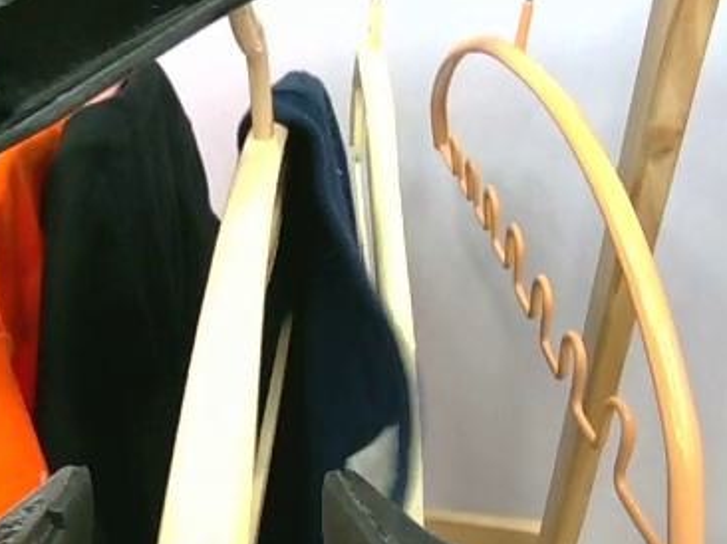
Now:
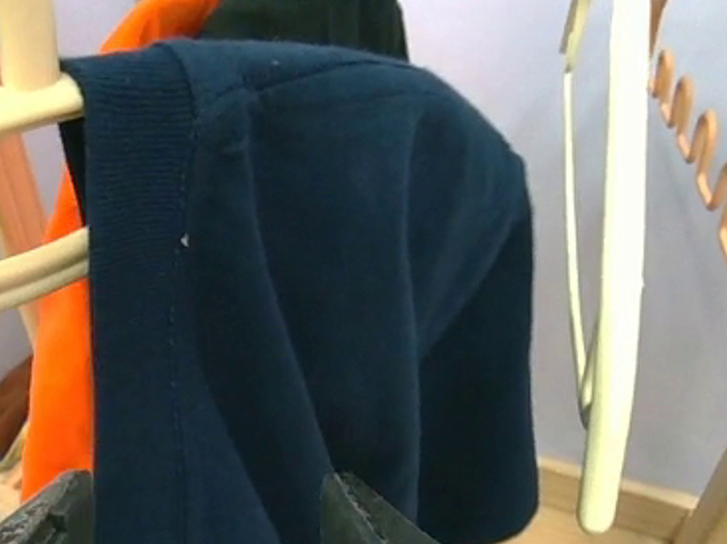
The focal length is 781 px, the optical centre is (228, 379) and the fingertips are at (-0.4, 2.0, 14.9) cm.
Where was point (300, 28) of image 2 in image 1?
[130, 153]
